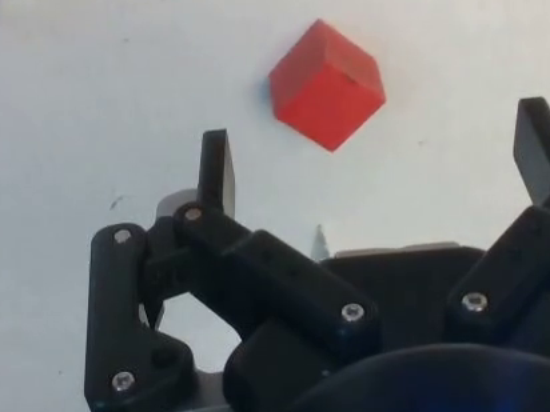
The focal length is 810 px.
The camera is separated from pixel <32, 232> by 61.4 centimeters.
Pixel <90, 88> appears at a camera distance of 53.3 centimeters.
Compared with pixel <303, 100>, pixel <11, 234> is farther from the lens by 12.8 centimeters.
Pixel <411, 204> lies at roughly 61.1 centimeters from the camera.
